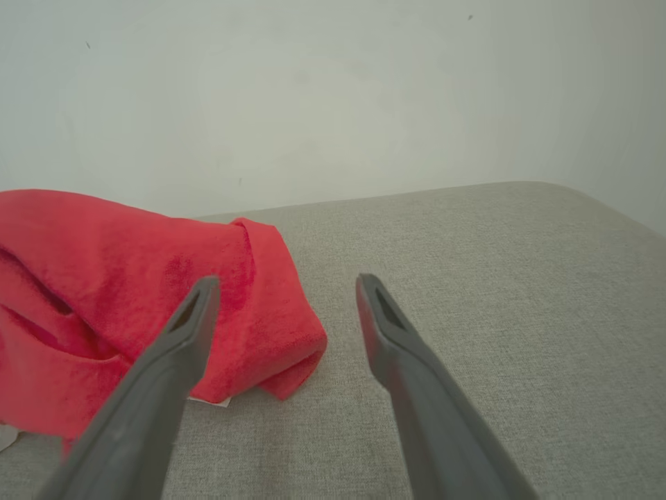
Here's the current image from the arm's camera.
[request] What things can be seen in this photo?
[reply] A crumpled red cloth item, a grey fabric-like surface, a pale wall and two gripper fingers are in view.
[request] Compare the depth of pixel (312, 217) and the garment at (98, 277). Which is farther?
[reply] pixel (312, 217)
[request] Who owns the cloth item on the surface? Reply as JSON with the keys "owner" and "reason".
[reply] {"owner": null, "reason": "The photo doesn't show who owns it."}
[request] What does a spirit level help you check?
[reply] It helps you check whether a surface is exactly horizontal or vertical.
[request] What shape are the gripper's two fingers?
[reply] They are long and narrow, tapering towards rounded tips.
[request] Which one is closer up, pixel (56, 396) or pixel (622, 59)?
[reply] pixel (56, 396)
